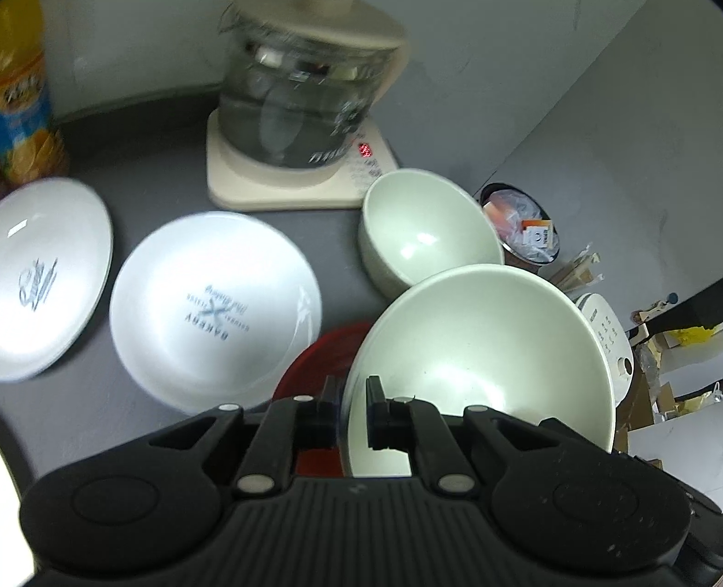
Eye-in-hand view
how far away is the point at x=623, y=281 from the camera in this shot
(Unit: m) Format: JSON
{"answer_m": 0.650}
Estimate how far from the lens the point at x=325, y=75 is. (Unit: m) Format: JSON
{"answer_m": 0.217}
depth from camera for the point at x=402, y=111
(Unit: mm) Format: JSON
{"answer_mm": 532}
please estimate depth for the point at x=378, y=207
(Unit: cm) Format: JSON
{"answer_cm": 32.2}
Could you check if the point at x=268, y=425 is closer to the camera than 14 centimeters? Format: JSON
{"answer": true}
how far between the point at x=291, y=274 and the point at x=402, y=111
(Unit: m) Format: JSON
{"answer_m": 0.409}
